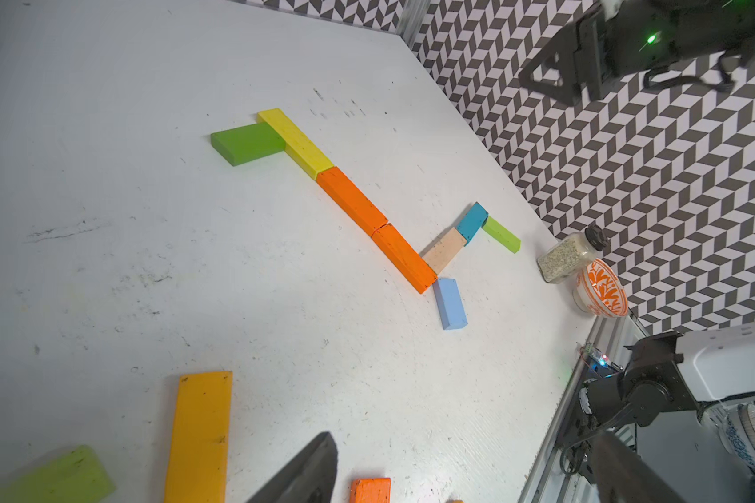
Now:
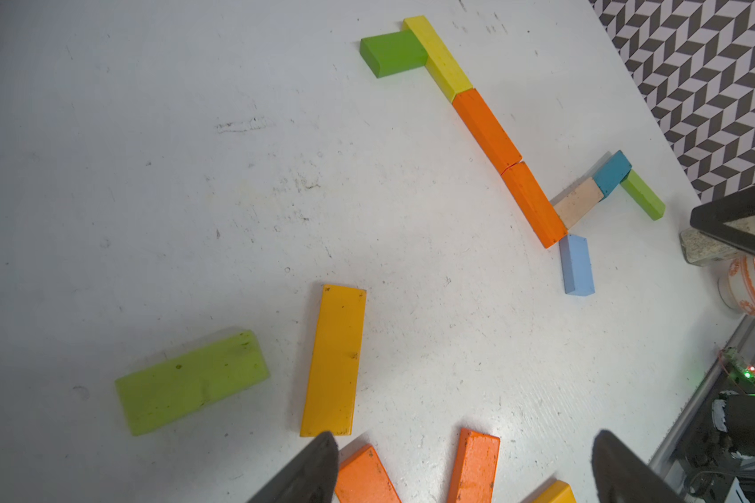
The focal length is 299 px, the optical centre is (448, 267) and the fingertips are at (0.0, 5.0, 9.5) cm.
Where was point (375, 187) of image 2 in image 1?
[238, 268]
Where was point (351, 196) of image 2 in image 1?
[210, 281]
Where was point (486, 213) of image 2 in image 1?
[360, 273]
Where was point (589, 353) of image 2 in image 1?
[471, 376]
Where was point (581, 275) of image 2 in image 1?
[454, 311]
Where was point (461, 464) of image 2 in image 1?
out of view
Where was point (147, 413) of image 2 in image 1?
out of view
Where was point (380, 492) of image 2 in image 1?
out of view
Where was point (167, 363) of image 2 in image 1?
out of view
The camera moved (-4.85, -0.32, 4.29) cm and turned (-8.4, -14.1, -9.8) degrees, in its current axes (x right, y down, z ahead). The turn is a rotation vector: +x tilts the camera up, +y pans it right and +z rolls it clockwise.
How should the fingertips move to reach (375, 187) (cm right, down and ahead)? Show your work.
Match in image 1: (238, 268)
Lens distortion: small
Without the rotation = (238, 268) rotated by (8.4, 14.1, 9.8) degrees = (337, 200)
Parallax in x = 337 - 375 = -38 px
Pixels from centre = 337 - 448 = -111 px
Depth = (focal length * move right - pixels from centre * move ahead) / parallax = (299 * (-4.85) - (-111) * 4.29) / (-38) = (-1450.15 - (-476.19)) / (-38) = -973.96 / (-38) = 25.6 cm
Right of the camera: about -6.3 cm
Down from the camera: about -6.5 cm
From the fingertips = (right, down, depth) - fingertips = (-6.3, -6.5, 25.6) - (0.0, 5.0, 9.5) = (-6.3, -11.5, 16.1) cm
Would closing now pinch that exact spot? no
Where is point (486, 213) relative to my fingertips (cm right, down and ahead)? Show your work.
Match in image 1: (360, 273)
Lens distortion: small
Without the rotation = (360, 273) rotated by (8.4, 14.1, 9.8) degrees = (439, 221)
Parallax in x = 439 - 486 = -47 px
Pixels from centre = 439 - 448 = -9 px
Depth = (focal length * move right - pixels from centre * move ahead) / parallax = (299 * (-4.85) - (-9) * 4.29) / (-47) = (-1450.15 - (-38.61)) / (-47) = -1411.54 / (-47) = 30.0 cm
Right of the camera: about 3.8 cm
Down from the camera: about -5.2 cm
From the fingertips = (right, down, depth) - fingertips = (3.8, -5.2, 30.0) - (0.0, 5.0, 9.5) = (3.8, -10.2, 20.5) cm
Would closing now pinch that exact spot? no
